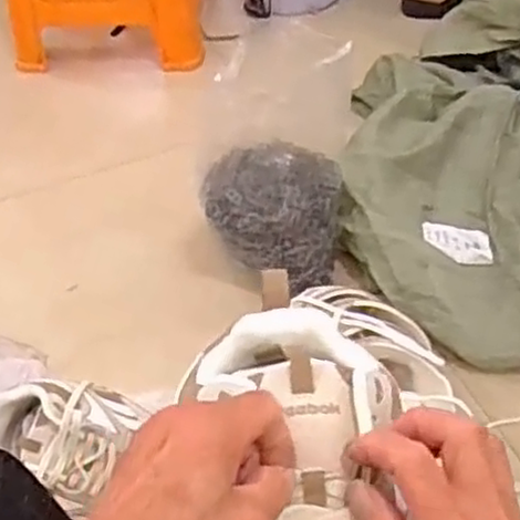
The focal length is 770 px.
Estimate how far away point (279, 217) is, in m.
0.976
